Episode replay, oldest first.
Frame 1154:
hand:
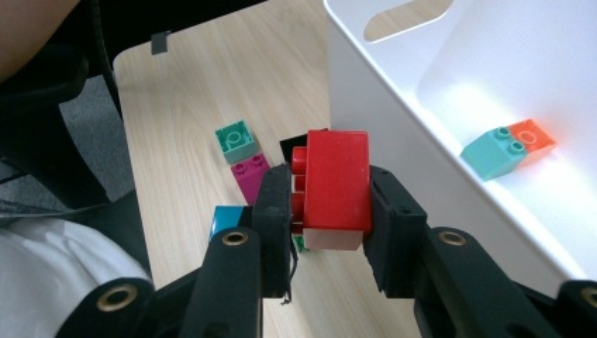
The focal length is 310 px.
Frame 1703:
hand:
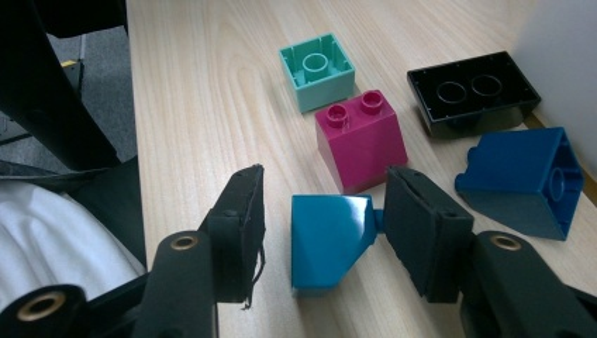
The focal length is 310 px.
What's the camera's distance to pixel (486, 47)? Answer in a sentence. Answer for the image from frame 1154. That's 27.6 centimeters.
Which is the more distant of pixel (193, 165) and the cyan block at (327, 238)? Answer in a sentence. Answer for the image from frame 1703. That's pixel (193, 165).
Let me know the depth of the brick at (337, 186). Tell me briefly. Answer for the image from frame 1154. Close to 9.3 centimeters.
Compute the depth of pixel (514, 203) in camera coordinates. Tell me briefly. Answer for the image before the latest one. 25.4 centimeters, roughly.
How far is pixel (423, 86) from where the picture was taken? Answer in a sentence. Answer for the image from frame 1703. The camera is 14.2 centimeters from pixel (423, 86).
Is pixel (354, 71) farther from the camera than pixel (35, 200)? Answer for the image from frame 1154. No.
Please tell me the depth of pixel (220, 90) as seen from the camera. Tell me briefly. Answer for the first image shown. Maybe 36.4 centimeters.
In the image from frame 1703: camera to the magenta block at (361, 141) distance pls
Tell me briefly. Depth: 12.9 centimeters.
